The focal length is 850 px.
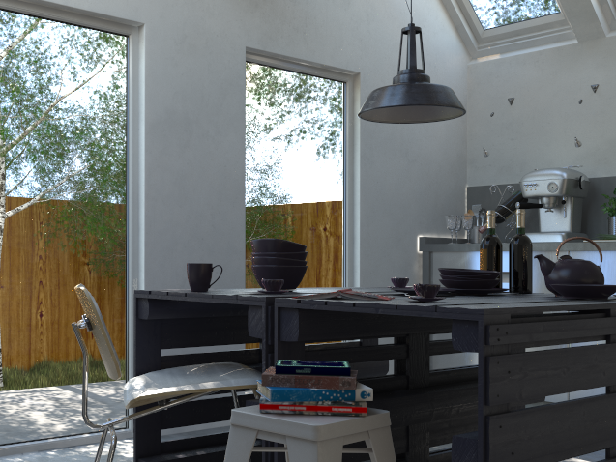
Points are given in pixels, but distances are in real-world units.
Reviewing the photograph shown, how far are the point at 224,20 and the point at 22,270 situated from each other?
1.82 metres

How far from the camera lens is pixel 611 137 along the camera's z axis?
5.63 metres

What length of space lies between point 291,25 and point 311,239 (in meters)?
1.28

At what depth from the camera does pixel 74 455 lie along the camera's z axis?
3.78 m

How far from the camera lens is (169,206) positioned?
4388mm

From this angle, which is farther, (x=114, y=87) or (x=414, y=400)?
(x=114, y=87)

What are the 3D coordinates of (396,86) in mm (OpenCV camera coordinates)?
(345, -564, 3417)

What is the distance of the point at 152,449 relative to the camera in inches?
132

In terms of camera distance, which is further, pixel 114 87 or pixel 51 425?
pixel 114 87

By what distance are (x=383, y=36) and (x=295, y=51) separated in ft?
2.78

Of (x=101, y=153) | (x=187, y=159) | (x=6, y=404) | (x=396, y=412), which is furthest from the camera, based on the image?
(x=187, y=159)

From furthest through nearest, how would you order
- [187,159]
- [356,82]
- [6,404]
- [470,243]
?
[470,243] > [356,82] > [187,159] > [6,404]

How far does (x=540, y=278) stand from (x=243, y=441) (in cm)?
343

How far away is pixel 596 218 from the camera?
18.6 ft

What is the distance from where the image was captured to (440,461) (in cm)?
338

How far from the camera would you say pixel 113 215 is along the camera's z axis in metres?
4.24

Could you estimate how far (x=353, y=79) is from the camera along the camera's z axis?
5554 mm

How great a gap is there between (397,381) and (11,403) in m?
1.83

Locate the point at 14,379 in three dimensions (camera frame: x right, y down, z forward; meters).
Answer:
(-1.38, 0.70, 3.81)

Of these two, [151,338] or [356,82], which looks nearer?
[151,338]

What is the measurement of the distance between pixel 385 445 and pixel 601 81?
13.2 ft

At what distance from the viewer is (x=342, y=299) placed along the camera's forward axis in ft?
9.13

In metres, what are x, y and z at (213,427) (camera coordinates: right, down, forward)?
(-0.53, 1.08, 4.56)
